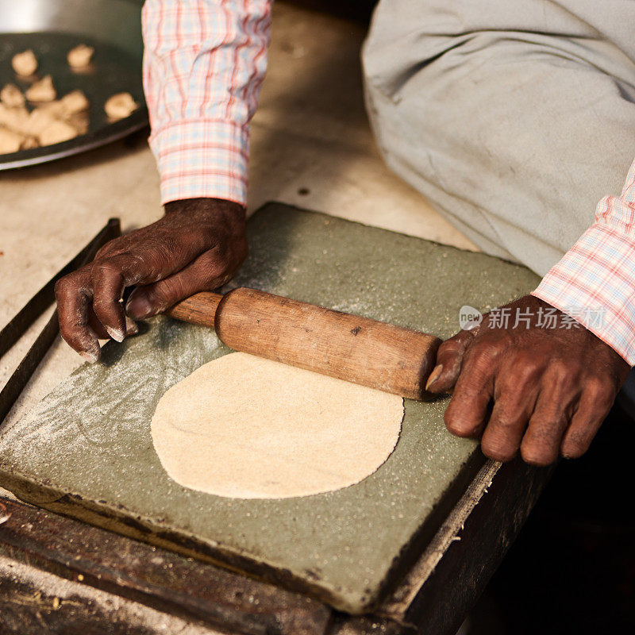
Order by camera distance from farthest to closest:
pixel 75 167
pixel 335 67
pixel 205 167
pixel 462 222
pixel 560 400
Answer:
pixel 335 67 → pixel 75 167 → pixel 462 222 → pixel 205 167 → pixel 560 400

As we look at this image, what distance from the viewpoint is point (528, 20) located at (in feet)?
6.02

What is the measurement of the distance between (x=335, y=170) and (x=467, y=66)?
70 cm

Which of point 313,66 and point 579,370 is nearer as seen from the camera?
point 579,370

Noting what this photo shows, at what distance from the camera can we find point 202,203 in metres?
1.69

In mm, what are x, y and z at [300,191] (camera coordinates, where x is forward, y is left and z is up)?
(2410, 60, 440)

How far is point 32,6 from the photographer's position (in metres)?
3.08

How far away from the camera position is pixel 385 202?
7.66ft

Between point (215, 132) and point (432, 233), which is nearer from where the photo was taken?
point (215, 132)

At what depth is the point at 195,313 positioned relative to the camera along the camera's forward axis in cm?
157

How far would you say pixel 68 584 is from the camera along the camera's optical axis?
1.24 meters

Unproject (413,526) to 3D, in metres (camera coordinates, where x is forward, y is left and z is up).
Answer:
(1.19, -0.17, -0.36)

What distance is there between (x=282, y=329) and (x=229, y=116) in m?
0.63

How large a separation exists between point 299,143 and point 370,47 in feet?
2.09

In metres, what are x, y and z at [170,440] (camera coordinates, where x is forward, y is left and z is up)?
(1.35, 0.29, -0.24)

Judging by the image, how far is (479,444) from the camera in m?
1.34

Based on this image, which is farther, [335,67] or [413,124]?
[335,67]

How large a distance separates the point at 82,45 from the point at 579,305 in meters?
2.50

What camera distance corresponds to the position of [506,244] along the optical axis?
6.21 ft

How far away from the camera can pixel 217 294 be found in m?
1.59

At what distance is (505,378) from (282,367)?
494 mm

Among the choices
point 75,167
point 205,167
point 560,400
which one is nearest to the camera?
point 560,400

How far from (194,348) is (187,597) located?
599mm
